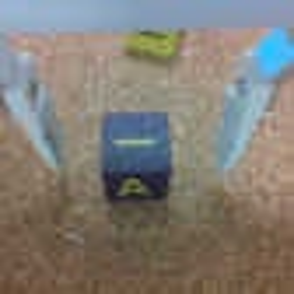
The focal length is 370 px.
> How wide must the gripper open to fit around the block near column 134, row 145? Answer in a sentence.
The true width of the block near column 134, row 145 is 1.3 in.
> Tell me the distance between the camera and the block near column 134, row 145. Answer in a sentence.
In camera coordinates, the block near column 134, row 145 has a depth of 7.2 in.
